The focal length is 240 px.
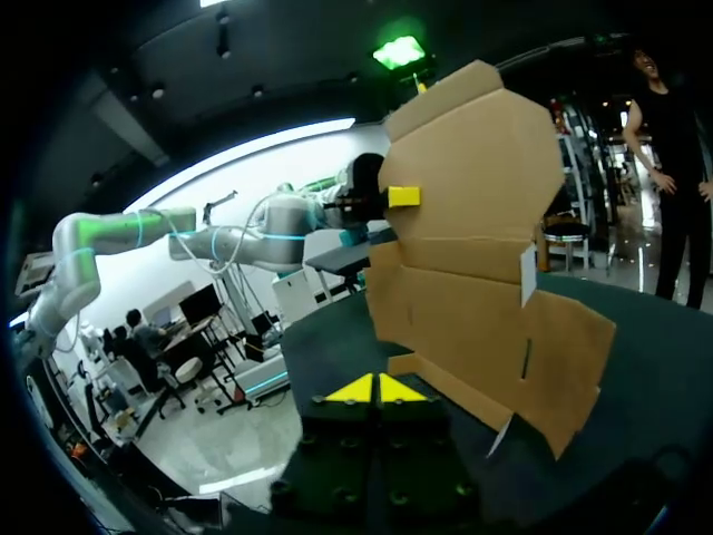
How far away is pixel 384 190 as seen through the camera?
310mm

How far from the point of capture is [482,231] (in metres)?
0.199

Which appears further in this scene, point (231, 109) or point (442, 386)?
point (231, 109)

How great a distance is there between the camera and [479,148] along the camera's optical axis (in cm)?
17.6

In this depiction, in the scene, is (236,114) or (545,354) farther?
(236,114)

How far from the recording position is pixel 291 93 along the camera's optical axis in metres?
2.248

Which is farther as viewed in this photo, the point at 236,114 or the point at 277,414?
the point at 236,114

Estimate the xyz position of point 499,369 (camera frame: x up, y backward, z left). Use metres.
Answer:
(-0.090, -0.216, -0.138)

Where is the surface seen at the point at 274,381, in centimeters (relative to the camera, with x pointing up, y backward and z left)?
(-71.9, -154.5, 74.2)

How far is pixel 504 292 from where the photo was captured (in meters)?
0.193

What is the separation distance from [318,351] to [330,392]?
0.175m

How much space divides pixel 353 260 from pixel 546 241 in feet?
6.342

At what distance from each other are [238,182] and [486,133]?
131.39 inches

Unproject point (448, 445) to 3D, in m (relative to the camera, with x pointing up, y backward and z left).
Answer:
(-0.052, -0.060, -0.024)

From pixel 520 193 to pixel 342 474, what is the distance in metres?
0.212

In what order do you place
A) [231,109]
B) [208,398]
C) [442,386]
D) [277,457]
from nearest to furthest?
[442,386] < [277,457] < [208,398] < [231,109]

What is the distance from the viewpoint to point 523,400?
0.619 feet

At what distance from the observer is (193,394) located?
1.794 metres

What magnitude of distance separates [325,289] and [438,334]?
2.312 m

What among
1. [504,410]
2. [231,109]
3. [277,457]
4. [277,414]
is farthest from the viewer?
[231,109]

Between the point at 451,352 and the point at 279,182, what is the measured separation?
3257 mm

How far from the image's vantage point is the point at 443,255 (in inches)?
9.91

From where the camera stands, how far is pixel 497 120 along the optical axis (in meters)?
0.148
